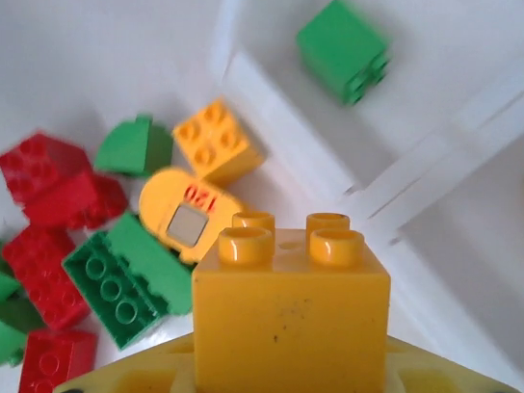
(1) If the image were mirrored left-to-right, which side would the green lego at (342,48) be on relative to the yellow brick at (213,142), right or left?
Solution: left
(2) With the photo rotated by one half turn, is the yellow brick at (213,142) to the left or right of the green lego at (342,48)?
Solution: right
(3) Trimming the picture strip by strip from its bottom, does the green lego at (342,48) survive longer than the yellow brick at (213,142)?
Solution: yes
